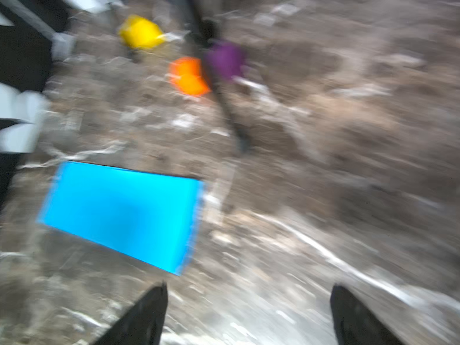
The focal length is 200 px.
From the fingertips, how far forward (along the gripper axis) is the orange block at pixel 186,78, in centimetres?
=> 21.7 cm
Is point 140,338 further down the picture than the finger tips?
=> Yes
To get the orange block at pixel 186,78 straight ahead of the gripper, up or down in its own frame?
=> Up
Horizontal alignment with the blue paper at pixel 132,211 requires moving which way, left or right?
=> Left
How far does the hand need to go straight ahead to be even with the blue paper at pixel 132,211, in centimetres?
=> 16.3 cm
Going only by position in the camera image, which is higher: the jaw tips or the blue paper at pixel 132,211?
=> The blue paper at pixel 132,211
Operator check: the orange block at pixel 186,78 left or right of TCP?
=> Left
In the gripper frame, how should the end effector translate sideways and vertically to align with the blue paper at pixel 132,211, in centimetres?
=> 16.2 cm left, then 7.1 cm down
